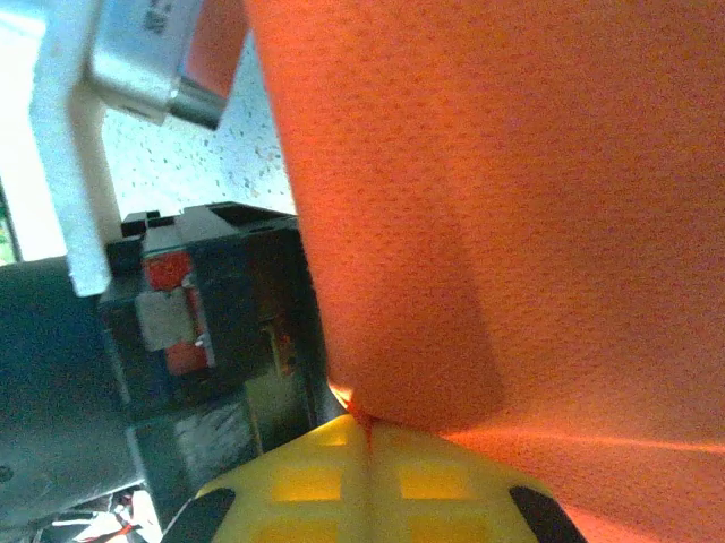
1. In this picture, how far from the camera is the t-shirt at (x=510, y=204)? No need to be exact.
I'd estimate 0.08 meters.
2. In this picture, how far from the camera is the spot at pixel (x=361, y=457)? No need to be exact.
I'd estimate 0.07 meters.
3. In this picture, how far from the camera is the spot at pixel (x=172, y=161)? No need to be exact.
I'd estimate 0.22 meters.
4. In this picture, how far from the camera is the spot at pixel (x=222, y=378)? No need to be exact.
I'd estimate 0.07 meters.
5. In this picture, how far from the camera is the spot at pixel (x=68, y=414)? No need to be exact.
I'd estimate 0.08 meters.
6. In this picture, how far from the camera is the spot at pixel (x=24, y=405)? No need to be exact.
I'd estimate 0.08 meters.
